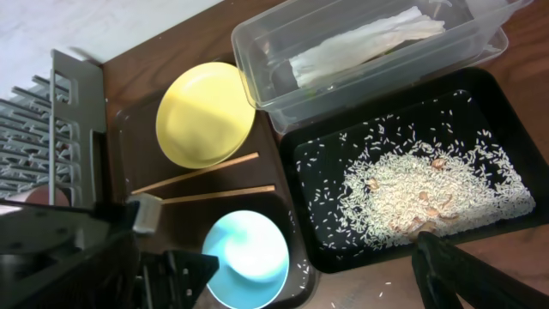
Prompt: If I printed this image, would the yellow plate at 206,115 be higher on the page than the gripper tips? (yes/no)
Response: Yes

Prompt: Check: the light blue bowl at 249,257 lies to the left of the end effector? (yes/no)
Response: Yes

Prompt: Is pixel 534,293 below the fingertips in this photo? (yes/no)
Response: Yes

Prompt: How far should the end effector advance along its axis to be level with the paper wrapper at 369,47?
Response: Approximately 35.2 cm

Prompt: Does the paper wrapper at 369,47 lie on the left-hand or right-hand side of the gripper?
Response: Right

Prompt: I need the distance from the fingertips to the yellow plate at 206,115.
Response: Approximately 41.2 cm

